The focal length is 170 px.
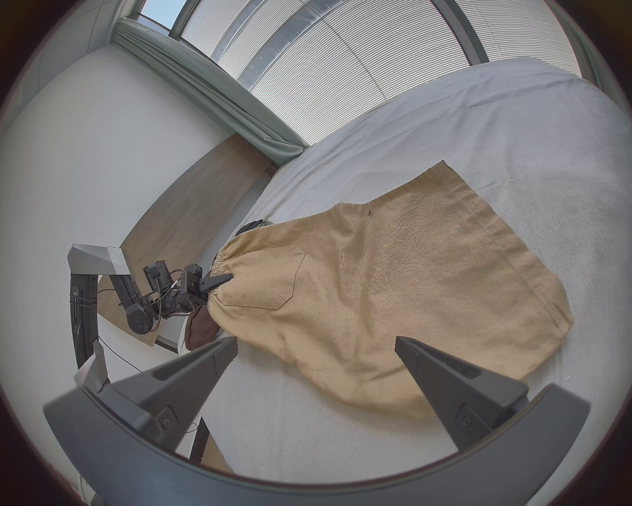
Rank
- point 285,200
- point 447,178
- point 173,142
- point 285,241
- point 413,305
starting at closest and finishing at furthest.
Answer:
point 413,305
point 447,178
point 285,241
point 285,200
point 173,142

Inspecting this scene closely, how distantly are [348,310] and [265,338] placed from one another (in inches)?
4.59

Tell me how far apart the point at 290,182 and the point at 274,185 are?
0.25 meters

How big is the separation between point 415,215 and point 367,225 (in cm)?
6.9

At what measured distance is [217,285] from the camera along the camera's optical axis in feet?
0.89

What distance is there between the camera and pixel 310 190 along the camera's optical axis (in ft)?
1.68

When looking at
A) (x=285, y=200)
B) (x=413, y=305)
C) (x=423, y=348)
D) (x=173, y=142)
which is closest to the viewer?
(x=423, y=348)

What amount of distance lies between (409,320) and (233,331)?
23.3 cm

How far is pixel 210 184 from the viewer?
941mm

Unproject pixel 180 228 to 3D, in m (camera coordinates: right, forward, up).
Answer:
(-0.742, 0.786, 0.138)

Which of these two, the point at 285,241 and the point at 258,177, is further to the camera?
the point at 258,177

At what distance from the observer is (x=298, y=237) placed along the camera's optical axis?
0.927ft

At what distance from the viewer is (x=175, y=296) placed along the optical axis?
270 millimetres

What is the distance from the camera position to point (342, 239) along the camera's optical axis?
24.2 cm

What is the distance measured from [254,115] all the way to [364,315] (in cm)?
138.6

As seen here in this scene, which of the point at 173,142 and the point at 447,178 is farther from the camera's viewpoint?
the point at 173,142

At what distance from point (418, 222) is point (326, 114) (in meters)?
1.17

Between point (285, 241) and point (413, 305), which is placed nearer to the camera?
point (413, 305)

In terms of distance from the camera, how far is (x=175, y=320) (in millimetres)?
700

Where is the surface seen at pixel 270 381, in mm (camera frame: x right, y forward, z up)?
(-63, 203, -181)

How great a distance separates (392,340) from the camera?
13.8 centimetres

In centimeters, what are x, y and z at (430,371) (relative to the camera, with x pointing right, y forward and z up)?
(5.0, 5.6, -5.1)

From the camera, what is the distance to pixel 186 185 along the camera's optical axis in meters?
0.83
